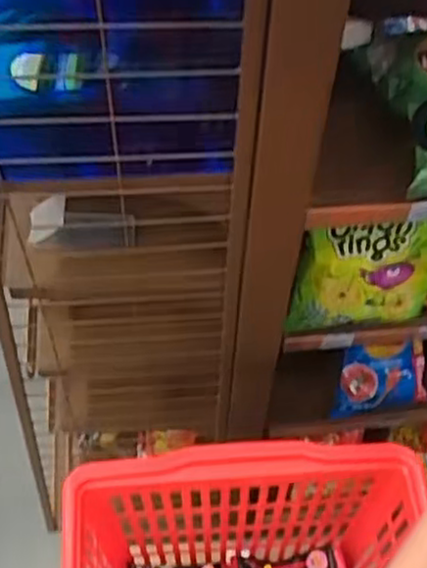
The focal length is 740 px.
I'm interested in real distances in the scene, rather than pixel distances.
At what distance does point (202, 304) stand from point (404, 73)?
30.4 cm

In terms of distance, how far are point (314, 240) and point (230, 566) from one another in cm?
35.9

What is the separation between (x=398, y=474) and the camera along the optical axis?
58.6 centimetres

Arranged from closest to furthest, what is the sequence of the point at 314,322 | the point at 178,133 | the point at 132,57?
the point at 132,57 → the point at 178,133 → the point at 314,322

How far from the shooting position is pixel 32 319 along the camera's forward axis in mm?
733

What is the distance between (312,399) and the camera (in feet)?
3.776

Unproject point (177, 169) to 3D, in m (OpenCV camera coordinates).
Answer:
(-0.027, -0.085, 0.591)

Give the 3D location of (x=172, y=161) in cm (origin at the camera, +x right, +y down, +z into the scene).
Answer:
(-3.0, -9.0, 58.3)

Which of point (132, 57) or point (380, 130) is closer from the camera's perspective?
point (132, 57)

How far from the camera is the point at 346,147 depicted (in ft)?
2.459

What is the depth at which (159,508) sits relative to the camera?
0.613 meters

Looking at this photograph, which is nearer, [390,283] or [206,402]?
[390,283]

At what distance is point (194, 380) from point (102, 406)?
12.0cm

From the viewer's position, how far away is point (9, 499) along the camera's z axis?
4.656ft

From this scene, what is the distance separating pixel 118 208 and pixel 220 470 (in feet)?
0.749

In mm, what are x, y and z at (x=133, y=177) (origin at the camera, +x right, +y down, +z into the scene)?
(-60, -79, 590)

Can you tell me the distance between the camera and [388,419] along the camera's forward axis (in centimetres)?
116.4

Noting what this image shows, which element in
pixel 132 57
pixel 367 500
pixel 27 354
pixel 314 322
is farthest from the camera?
pixel 314 322

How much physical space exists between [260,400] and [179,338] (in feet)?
0.572

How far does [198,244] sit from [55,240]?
123 mm

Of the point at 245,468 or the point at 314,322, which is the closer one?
the point at 245,468

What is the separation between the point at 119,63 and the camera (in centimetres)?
50.2

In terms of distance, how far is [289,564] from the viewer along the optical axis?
679 mm
